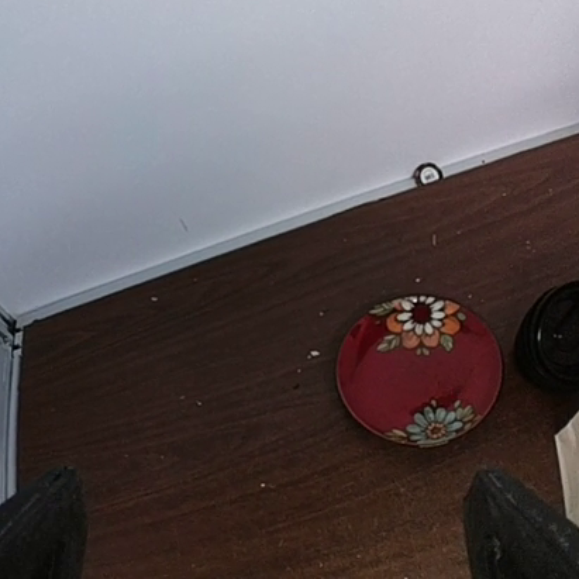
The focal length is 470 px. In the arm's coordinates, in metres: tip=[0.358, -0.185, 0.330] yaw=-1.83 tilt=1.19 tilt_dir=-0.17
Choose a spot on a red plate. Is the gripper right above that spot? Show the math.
Red plate: pixel (417, 372)
Where the gripper would land: below the picture
Error right in the picture ≈ 0.072 m
Error up in the picture ≈ 0.187 m
Picture right, in the arm's axes = (cos(yaw), sin(yaw)) = (cos(-1.83), sin(-1.83)) = (-0.256, -0.967)
Picture up, in the arm's axes = (-sin(yaw), cos(yaw)) = (0.967, -0.256)
Move = error right · picture right + error up · picture up = 0.072 · (-0.256, -0.967) + 0.187 · (0.967, -0.256) = (0.162, -0.117) m
Goal = tip + move = (0.358, -0.185) + (0.162, -0.117) = (0.520, -0.302) m
Length of the move = √(0.162² + (-0.117)²) = 0.200 m
Lined up (within 0.02 m)? 0.200 ≥ 0.02, so no
